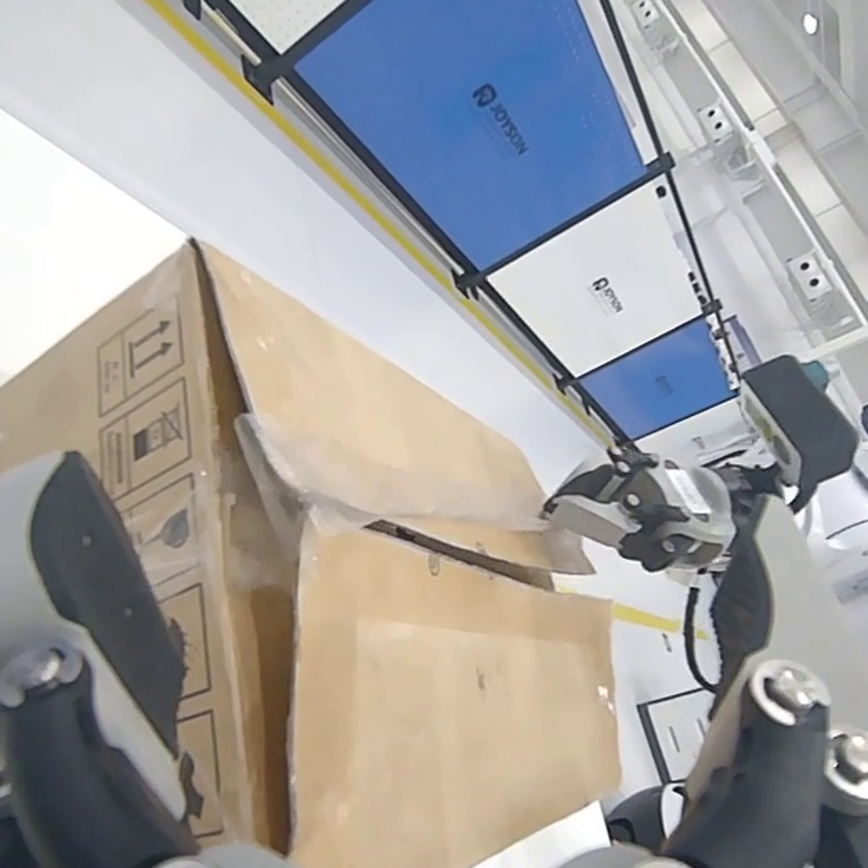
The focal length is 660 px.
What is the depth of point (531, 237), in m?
3.193
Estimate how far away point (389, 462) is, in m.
0.295
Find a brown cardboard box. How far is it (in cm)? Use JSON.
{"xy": [393, 697], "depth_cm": 22.8}
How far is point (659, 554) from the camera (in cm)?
41.1
